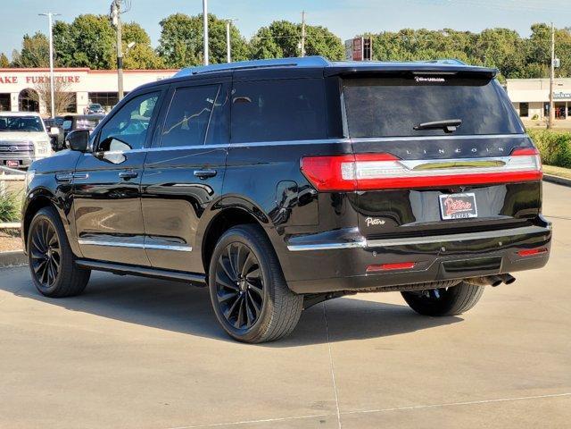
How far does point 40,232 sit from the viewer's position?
9766mm

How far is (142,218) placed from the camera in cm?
829

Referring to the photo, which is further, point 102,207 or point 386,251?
point 102,207

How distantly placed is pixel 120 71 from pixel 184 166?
38.9 meters

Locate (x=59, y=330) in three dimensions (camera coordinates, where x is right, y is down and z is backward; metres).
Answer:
(-1.73, 0.89, -8.12)

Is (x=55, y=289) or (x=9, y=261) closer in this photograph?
(x=55, y=289)

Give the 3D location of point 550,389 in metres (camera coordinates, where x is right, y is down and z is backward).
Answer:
(1.50, 0.99, -6.01)

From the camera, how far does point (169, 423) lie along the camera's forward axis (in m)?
5.45

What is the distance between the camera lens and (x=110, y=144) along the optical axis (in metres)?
8.87

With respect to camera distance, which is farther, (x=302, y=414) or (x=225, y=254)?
(x=225, y=254)

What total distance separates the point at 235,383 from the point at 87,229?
10.4 ft

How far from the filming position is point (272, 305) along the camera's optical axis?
706 centimetres

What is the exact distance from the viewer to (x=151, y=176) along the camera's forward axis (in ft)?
26.7

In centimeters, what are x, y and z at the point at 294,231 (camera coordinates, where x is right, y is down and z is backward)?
(6, 11, -682)

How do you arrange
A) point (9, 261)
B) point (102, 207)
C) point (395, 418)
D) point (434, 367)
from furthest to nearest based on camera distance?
point (9, 261)
point (102, 207)
point (434, 367)
point (395, 418)

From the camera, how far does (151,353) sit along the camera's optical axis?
717 cm

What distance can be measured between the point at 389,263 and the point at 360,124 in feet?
2.99

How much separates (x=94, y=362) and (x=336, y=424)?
217 cm

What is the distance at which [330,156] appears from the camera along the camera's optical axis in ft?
21.9

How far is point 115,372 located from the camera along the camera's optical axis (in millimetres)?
6605

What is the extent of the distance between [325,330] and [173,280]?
1255mm

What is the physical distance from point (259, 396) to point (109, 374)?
111cm

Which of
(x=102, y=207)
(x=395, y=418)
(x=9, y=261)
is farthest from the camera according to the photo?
(x=9, y=261)
